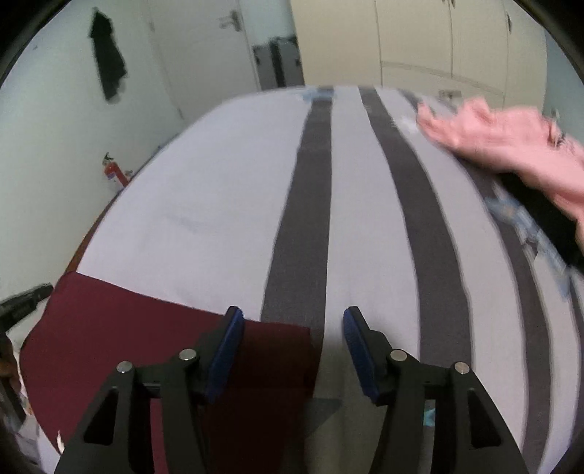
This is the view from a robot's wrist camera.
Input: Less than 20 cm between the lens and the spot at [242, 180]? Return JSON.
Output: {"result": false}
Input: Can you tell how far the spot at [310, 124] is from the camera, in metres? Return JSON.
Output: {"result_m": 0.32}
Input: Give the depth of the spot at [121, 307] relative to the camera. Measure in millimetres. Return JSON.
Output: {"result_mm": 148}
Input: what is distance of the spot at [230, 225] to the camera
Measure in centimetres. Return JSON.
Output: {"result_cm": 20}
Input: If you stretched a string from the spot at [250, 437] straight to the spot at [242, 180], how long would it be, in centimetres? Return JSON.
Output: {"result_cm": 24}
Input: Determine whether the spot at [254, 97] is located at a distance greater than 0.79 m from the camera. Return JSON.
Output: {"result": false}
